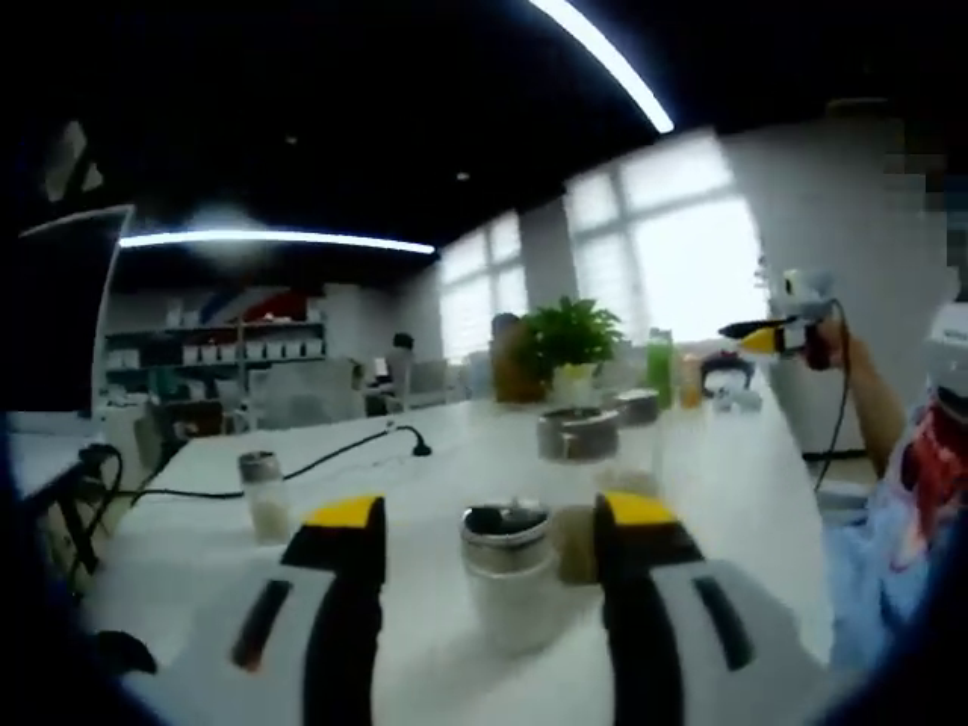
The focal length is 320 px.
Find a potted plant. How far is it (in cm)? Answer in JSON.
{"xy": [572, 336], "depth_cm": 100.0}
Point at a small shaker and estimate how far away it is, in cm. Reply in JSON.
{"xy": [263, 487], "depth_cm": 22.0}
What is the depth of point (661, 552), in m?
0.069
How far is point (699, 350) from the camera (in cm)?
206.3
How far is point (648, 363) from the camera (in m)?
0.772
